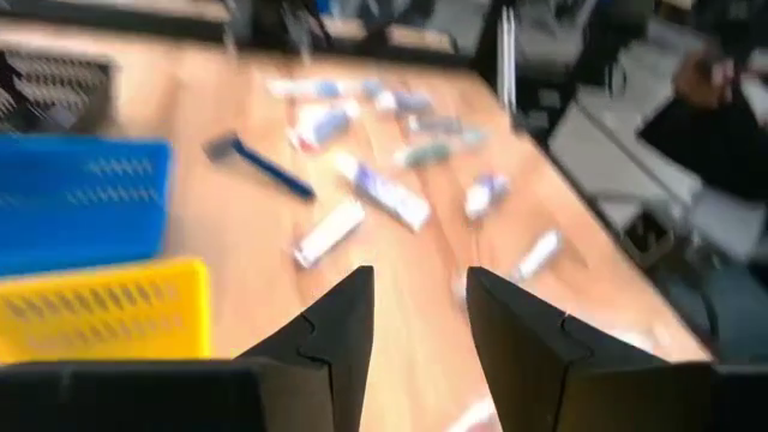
Input: Looking at the image, how far left or right of the fingertips is the blue bin located at <84, 184>? [cm] Return JSON. Count right as positive.
Output: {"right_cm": -24.3}
Input: remaining end effector advance to the blue bin located at <84, 184>? [cm] Return JSON.
Output: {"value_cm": 18.9}
